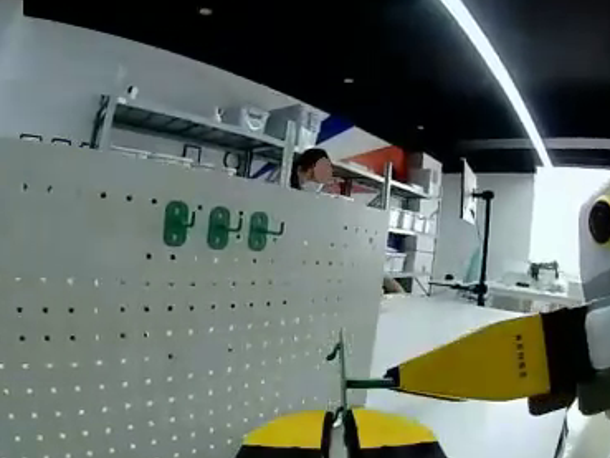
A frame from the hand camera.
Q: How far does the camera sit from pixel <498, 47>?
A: roughly 2.50 m
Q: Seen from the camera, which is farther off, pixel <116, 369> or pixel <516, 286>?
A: pixel <516, 286>
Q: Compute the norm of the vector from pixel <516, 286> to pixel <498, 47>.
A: roughly 2.43 m
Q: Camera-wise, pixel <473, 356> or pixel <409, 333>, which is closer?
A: pixel <473, 356>
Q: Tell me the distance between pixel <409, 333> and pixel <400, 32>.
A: roughly 2.57 m
